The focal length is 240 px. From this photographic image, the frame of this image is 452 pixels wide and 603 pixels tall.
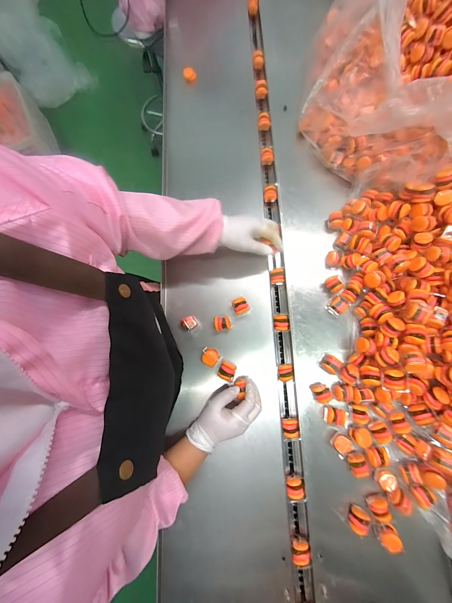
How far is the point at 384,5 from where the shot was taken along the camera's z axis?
0.44 m

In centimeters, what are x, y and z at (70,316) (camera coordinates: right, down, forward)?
(-14.5, 1.4, 22.4)

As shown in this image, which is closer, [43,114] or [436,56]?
[436,56]

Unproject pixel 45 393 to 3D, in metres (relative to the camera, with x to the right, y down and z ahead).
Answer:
(-0.133, 0.068, 0.178)

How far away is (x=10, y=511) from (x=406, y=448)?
0.54 m

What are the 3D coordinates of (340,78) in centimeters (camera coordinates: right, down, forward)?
(24.5, -47.7, 51.5)

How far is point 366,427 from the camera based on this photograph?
0.44 meters

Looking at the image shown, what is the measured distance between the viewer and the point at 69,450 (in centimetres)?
20.4

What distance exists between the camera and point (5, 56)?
1562 millimetres

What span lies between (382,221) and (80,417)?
590 mm

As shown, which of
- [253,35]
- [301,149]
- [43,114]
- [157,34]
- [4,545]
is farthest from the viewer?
[43,114]

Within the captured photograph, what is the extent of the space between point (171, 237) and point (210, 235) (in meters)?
0.07

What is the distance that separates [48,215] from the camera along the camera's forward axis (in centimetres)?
19.4

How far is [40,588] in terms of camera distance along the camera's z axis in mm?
163

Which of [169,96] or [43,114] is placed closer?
[169,96]

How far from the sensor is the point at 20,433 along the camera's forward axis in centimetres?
17.7

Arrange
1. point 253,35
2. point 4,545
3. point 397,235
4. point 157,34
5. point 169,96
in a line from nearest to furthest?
point 4,545 → point 397,235 → point 253,35 → point 157,34 → point 169,96

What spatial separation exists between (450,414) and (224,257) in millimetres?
491

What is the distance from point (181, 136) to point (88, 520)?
5.725ft

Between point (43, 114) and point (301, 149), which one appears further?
point (43, 114)

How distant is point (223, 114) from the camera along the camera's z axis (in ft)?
4.18

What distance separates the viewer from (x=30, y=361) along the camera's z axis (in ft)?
0.54

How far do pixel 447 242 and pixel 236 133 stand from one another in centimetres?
131.9
